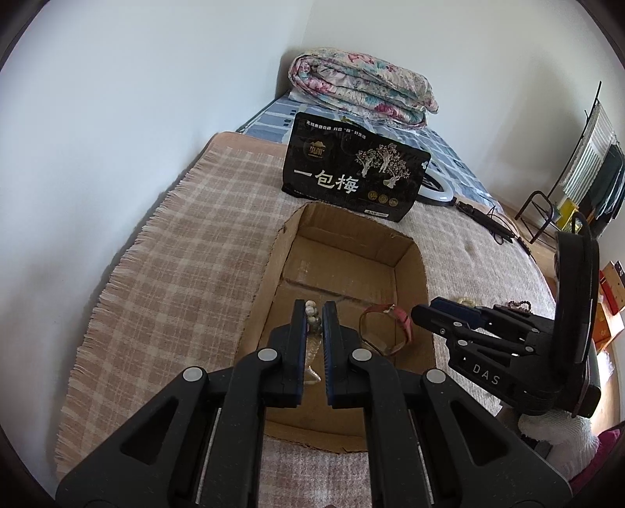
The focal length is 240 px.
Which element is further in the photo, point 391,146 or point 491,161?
point 491,161

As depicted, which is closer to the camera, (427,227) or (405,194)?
(405,194)

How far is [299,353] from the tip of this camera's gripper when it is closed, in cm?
5.2

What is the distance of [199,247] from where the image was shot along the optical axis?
29.3 cm

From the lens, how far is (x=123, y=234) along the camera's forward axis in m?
0.27

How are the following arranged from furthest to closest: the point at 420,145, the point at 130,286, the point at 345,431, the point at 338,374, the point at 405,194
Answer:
the point at 420,145 → the point at 405,194 → the point at 130,286 → the point at 345,431 → the point at 338,374

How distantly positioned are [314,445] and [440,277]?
32.8 centimetres

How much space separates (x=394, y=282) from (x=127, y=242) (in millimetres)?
395

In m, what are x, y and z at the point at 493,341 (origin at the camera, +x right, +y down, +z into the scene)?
(0.121, 0.064, 0.119)

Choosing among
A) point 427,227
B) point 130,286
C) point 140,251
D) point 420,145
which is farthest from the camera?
point 420,145

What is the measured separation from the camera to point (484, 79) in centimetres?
106.6

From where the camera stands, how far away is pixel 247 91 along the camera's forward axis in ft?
2.02

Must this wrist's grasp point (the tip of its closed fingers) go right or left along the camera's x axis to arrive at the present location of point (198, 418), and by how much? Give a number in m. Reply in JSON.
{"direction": "left", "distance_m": 0.034}

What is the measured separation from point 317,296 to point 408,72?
1.14 meters

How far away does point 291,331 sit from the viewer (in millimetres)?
92

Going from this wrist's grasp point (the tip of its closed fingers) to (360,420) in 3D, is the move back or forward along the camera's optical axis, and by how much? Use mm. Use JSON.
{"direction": "forward", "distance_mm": 60}

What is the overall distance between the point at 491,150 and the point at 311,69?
5.101 feet

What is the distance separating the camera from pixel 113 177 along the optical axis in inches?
8.47

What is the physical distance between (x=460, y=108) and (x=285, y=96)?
1.25m

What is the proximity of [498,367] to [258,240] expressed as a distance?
304 millimetres

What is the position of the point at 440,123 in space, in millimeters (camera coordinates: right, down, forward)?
(916, -885, 1394)

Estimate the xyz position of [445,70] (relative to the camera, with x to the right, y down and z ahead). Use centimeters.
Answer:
(89.3, -118.7, 111.1)

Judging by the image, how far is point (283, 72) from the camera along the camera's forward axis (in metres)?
0.96

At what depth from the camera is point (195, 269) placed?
26.8cm

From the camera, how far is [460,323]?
0.504 ft

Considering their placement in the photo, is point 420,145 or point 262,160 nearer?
point 262,160

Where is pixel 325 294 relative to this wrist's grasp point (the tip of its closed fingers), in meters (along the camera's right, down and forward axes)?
(0.014, 0.023, 0.154)
